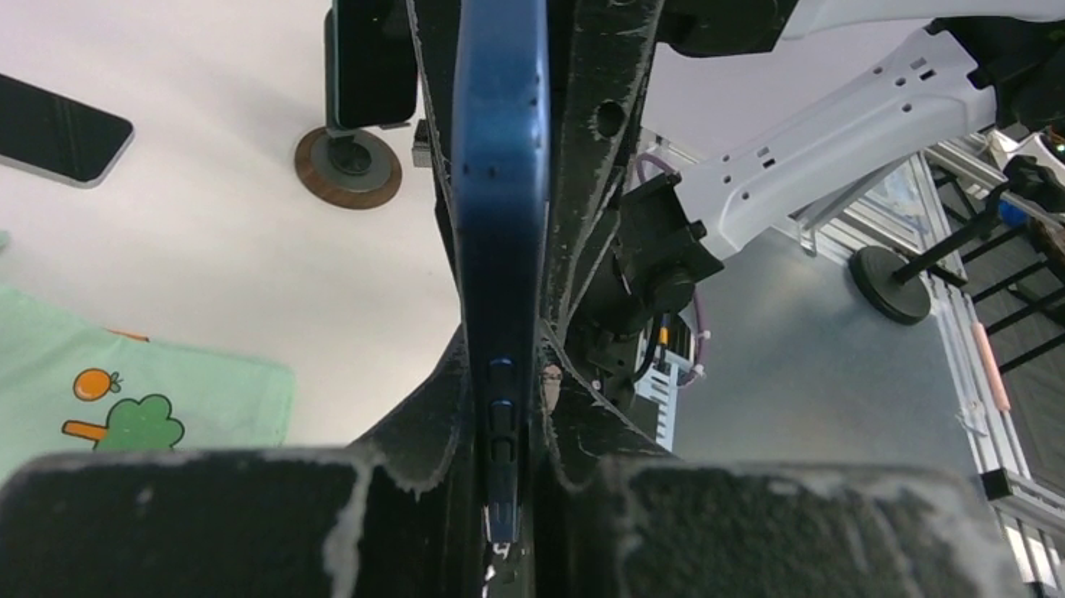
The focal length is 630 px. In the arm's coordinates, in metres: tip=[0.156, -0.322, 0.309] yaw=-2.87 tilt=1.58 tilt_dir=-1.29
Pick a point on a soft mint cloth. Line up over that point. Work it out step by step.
Soft mint cloth: at (19, 384)
Where the gripper would land: (318, 590)
Offset right in the image ≈ -0.184 m
Offset up in the image ≈ 0.084 m
Image right, in the arm's axes = (cos(yaw), sin(yaw)) = (cos(-2.87), sin(-2.87)) = (-0.963, -0.268)
Image up, in the arm's axes = (-sin(yaw), cos(yaw)) = (0.268, -0.963)
Move = offset right * image right + offset up * image up = -0.184 * (-0.963, -0.268) + 0.084 * (0.268, -0.963) = (0.200, -0.032) m
New position = tip + move = (0.156, -0.322) + (0.200, -0.032) = (0.356, -0.354) m
Distance to move = sqrt(0.200^2 + (-0.032)^2) = 0.203 m
Already lined up (within 0.02 m)? 0.203 >= 0.02, so no
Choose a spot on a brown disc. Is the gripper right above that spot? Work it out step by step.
Brown disc: at (356, 192)
Where the gripper would land: (318, 590)
Offset right in the image ≈ -0.028 m (measured in the arm's xy plane; from this camera angle, the point appears right of the landing spot)
Offset up in the image ≈ 0.301 m
Image right, in the arm's axes = (cos(yaw), sin(yaw)) = (cos(-2.87), sin(-2.87)) = (-0.963, -0.268)
Image up, in the arm's axes = (-sin(yaw), cos(yaw)) = (0.268, -0.963)
Move = offset right * image right + offset up * image up = -0.028 * (-0.963, -0.268) + 0.301 * (0.268, -0.963) = (0.108, -0.282) m
New position = tip + move = (0.156, -0.322) + (0.108, -0.282) = (0.264, -0.604) m
Distance to move = sqrt(0.108^2 + (-0.282)^2) = 0.302 m
Lined up (within 0.02 m)? 0.302 >= 0.02, so no
